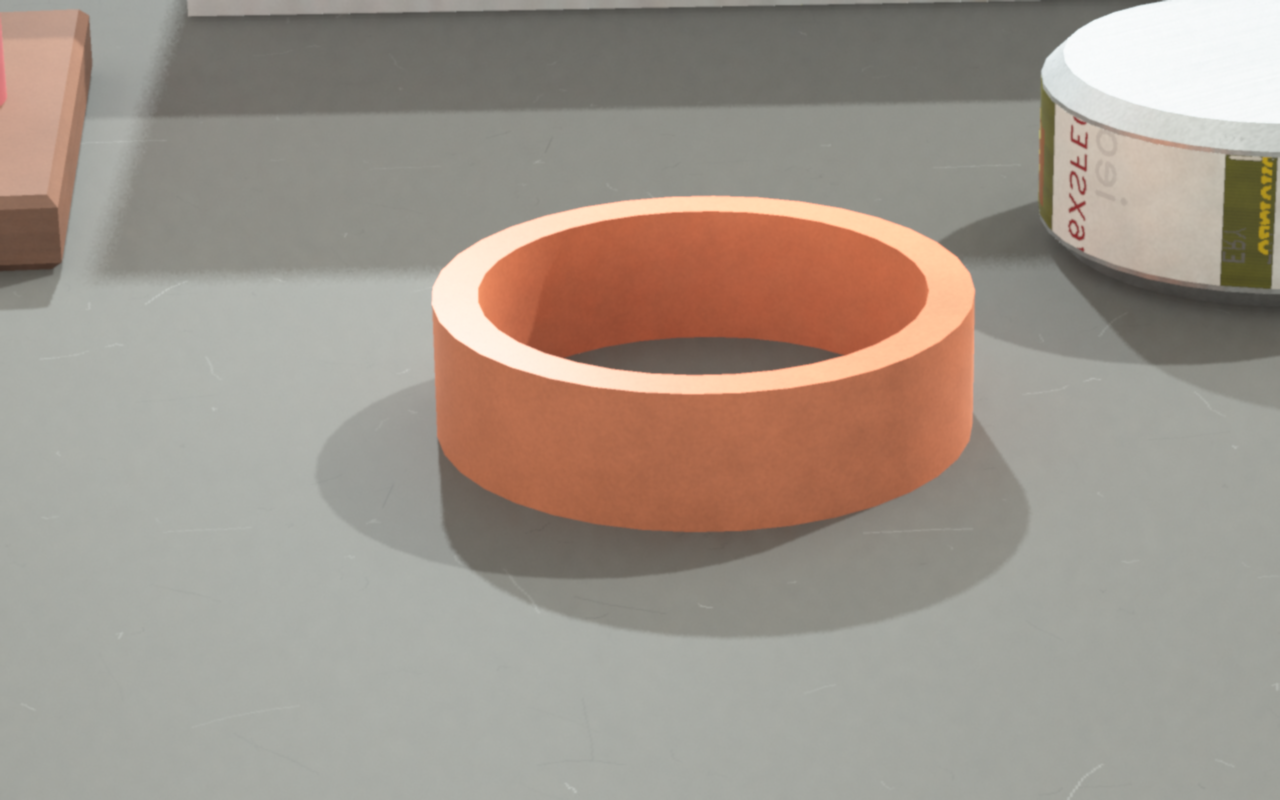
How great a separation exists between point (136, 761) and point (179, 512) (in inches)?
3.40

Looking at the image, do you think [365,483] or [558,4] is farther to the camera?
[558,4]

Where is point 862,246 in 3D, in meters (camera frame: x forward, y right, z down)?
(0.706, 0.039, -0.027)

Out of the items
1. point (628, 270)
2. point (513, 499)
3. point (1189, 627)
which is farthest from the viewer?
point (628, 270)

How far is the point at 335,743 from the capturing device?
584 mm

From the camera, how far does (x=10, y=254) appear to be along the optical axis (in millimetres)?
759

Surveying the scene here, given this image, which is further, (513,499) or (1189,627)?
(513,499)

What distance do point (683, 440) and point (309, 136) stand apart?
0.211m

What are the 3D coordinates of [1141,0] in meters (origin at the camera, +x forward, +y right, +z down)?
(0.907, 0.112, -0.090)

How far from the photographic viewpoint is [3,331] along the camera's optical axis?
2.408ft

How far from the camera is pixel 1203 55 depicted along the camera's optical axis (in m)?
0.755

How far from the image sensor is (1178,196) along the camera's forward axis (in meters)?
0.726

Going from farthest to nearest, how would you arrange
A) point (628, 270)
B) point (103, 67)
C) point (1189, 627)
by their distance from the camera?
1. point (103, 67)
2. point (628, 270)
3. point (1189, 627)

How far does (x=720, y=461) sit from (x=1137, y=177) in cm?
12.5

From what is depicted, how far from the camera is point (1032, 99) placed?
845 mm

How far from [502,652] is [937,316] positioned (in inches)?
4.12

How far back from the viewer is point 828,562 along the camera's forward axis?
0.638 metres

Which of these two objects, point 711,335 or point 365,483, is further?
point 711,335

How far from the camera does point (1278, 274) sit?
2.382ft

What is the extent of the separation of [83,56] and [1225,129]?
253 mm

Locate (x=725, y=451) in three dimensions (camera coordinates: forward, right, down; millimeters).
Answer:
(644, 14, 8)

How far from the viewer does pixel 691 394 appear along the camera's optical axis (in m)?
0.640

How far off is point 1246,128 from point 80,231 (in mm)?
225
